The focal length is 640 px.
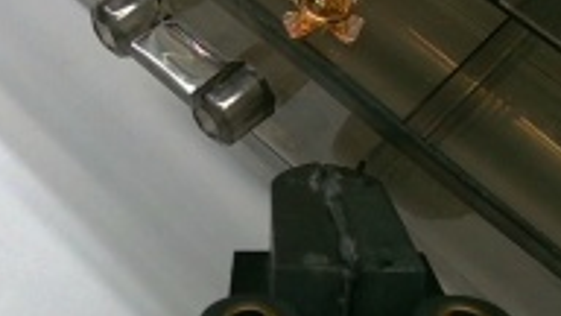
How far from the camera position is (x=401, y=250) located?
3.07 inches

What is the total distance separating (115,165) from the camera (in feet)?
0.510

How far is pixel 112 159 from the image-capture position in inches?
6.15

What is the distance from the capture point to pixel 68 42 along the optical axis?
0.173 m

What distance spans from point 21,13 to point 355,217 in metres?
0.131

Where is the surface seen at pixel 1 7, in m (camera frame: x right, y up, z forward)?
(-0.078, 0.042, 0.176)

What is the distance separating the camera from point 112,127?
0.161 metres

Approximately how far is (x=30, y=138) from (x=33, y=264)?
0.033 metres

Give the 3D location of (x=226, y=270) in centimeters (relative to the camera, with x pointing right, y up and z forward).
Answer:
(-1.2, -2.6, 14.5)

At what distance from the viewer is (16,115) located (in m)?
0.160

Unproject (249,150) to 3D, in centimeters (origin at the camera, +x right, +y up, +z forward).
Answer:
(-0.8, 0.2, 15.9)

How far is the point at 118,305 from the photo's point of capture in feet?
0.454

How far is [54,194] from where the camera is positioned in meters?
0.150

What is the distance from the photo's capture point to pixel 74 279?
5.52 inches
